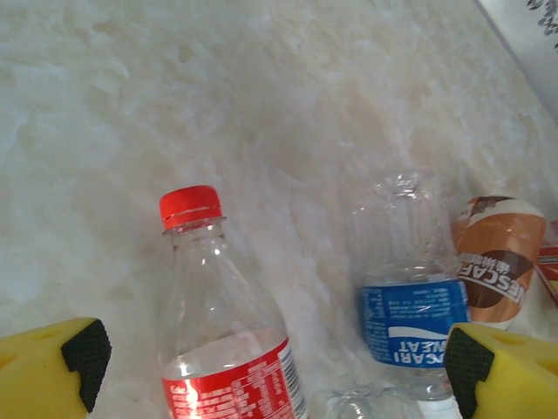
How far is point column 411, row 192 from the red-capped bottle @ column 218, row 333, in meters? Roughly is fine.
Approximately 0.14 meters
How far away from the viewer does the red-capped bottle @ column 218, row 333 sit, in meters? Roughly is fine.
Approximately 0.15 meters
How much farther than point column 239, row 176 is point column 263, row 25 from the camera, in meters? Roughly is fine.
Approximately 0.04 meters
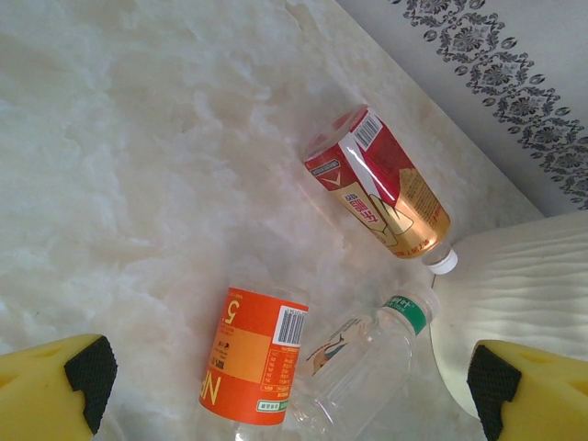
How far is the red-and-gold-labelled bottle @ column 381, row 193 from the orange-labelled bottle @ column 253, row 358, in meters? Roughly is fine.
Approximately 0.17 meters
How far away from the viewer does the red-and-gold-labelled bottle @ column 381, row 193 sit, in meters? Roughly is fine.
Approximately 0.30 meters
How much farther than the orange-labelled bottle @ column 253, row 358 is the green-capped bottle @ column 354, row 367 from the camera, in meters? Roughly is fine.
Approximately 0.05 meters
